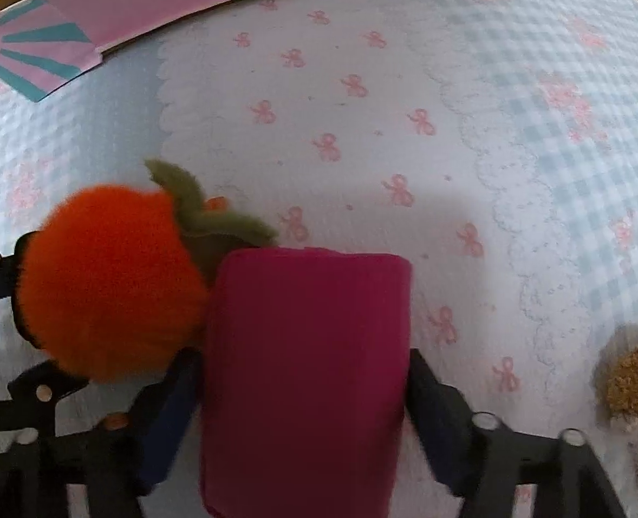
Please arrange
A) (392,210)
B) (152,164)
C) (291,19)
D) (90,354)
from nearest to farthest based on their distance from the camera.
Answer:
(90,354), (152,164), (392,210), (291,19)

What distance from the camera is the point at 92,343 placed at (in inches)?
3.46

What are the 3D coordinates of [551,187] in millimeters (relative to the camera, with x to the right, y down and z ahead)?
(117, -37, 134)

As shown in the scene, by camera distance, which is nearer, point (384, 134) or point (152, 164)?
point (152, 164)

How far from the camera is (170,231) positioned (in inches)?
3.87

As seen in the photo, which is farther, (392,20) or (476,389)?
(392,20)

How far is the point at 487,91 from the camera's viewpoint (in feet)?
0.480

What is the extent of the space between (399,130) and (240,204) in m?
0.082

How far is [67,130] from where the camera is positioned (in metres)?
0.164

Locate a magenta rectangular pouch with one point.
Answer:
(305, 387)

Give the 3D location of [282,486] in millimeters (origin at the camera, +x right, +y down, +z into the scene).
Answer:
(-10, 68, 83)

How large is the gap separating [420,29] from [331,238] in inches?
5.55

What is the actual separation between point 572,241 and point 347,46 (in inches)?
6.11

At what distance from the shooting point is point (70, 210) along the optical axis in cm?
8.6

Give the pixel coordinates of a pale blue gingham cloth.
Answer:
(567,62)

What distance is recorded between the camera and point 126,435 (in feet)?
0.204

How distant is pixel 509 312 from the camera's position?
12.5 cm

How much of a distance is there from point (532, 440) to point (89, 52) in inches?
12.02

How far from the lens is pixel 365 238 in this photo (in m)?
0.138
